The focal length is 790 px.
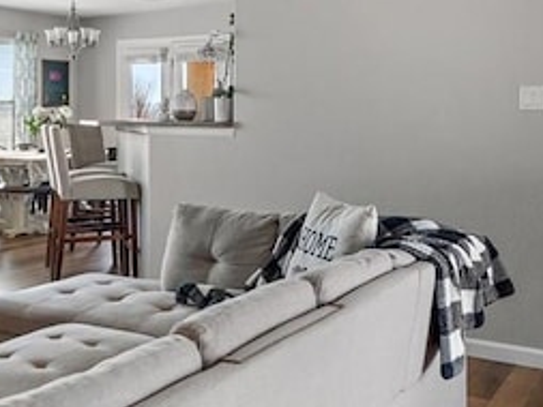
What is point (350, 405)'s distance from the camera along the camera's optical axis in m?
2.04

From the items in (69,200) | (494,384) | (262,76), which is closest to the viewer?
(494,384)

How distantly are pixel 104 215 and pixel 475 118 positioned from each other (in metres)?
3.01

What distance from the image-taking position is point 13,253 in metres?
6.54

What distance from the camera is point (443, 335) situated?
8.73 ft

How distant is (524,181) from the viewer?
4.01 m

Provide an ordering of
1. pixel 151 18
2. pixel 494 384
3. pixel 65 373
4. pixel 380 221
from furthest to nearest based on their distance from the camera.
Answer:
1. pixel 151 18
2. pixel 494 384
3. pixel 380 221
4. pixel 65 373

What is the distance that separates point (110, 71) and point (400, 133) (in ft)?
22.4

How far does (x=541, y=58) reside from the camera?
3913 mm

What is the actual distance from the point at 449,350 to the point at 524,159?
1640 mm

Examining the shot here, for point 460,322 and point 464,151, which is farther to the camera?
point 464,151

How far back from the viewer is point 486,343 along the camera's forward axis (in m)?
4.20

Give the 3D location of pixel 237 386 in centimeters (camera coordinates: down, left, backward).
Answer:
(33, 7, -149)

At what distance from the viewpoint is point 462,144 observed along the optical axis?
4120 mm

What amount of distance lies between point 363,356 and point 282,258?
1.06 m

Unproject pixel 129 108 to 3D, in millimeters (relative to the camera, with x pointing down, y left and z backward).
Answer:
(-1260, 1867, -10248)

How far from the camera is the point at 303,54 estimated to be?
4.44 metres

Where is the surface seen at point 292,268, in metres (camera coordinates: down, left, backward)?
(0.23, -0.07, -2.93)

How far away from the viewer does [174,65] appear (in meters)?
9.92

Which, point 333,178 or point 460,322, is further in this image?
point 333,178

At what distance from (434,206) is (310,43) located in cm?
110

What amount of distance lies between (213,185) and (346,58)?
110 cm

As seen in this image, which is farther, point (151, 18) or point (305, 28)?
point (151, 18)
